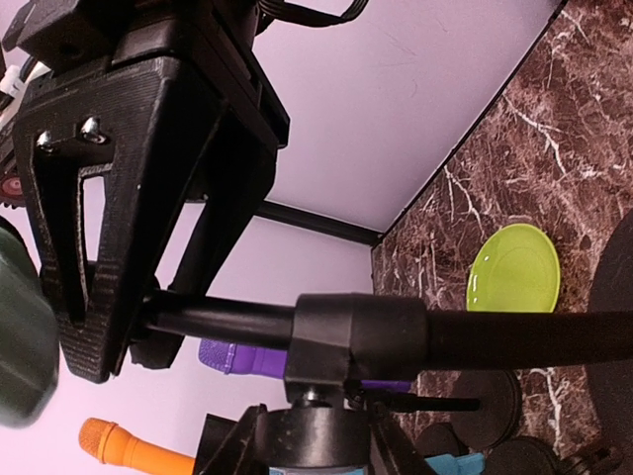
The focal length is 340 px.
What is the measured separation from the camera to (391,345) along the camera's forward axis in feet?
0.233

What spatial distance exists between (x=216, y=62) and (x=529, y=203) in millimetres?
418

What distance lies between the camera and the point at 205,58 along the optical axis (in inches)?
2.58

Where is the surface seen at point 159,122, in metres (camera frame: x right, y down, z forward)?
(-0.029, -0.023, 0.060)

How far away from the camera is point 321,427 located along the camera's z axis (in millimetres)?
61

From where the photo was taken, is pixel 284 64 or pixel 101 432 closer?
pixel 101 432

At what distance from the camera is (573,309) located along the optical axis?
10.59 inches

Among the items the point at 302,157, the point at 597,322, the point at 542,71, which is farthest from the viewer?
the point at 302,157

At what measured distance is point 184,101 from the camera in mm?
63

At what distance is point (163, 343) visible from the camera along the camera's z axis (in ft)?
0.312

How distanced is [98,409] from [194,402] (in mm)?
172

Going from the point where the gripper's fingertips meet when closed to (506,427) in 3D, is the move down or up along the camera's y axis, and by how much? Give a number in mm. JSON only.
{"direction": "down", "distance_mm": 152}

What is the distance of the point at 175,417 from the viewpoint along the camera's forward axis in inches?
19.23

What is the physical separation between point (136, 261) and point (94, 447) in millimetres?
316

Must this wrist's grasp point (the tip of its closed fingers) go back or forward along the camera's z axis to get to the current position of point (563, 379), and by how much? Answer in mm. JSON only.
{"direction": "forward", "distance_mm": 162}

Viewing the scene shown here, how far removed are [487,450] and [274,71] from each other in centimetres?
64.4

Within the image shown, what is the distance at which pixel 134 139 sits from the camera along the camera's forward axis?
0.061m

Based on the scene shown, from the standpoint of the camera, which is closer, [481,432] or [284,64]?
[481,432]

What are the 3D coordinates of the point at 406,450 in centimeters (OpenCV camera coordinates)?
(2.2, 4.7, 6.3)

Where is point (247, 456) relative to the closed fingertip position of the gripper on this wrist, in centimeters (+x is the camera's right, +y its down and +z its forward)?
(-1.6, -0.6, -2.9)

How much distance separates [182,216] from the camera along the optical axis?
0.739m

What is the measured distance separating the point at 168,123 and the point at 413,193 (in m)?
0.733

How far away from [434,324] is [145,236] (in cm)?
6.8

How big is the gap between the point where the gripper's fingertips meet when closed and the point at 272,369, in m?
0.238

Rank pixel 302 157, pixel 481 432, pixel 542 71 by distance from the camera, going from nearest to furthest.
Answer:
pixel 481 432 → pixel 542 71 → pixel 302 157

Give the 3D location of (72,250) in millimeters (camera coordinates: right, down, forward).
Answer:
(-65, 3, 78)

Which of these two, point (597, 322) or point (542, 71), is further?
point (542, 71)
